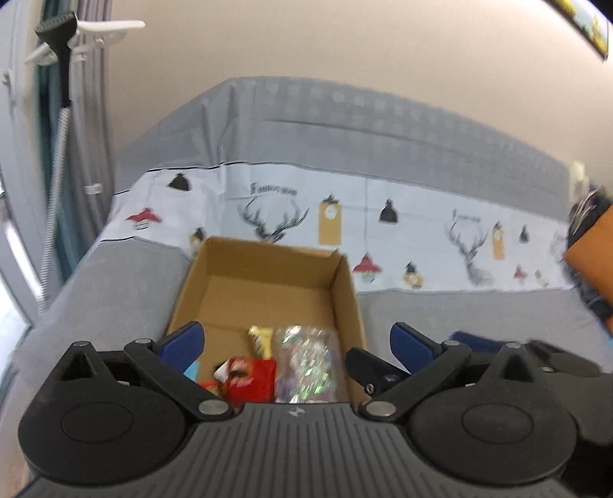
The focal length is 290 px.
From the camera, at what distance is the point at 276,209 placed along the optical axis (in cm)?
69.6

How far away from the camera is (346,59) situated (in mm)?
721

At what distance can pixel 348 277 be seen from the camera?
52.5 centimetres

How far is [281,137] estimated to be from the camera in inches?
27.81

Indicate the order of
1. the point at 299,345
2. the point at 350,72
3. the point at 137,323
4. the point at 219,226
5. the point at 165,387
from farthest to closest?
1. the point at 350,72
2. the point at 219,226
3. the point at 299,345
4. the point at 137,323
5. the point at 165,387

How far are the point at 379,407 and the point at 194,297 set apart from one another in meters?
0.472

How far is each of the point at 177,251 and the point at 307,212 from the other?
350 millimetres

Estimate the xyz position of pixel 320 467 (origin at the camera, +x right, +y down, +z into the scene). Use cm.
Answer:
(0.4, 3.9, 4.3)

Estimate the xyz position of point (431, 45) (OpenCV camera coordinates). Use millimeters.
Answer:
(439, -701, 674)

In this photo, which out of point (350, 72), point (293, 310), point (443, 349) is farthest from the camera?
point (350, 72)

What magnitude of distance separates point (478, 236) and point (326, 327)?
63.3 cm

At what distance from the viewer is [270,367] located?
41.3 cm

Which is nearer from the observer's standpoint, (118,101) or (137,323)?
(137,323)

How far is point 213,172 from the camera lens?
0.689 m

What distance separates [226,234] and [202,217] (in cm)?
8.1

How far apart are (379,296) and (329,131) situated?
17.82 inches

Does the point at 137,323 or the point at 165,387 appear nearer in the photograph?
the point at 165,387

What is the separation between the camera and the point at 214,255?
1.862 feet

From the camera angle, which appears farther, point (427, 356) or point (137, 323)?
point (137, 323)

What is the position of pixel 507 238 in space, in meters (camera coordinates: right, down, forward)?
(0.745, -0.070, 0.824)

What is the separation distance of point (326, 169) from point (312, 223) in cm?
15.5

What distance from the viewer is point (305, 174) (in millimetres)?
722

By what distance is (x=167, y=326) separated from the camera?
0.378m
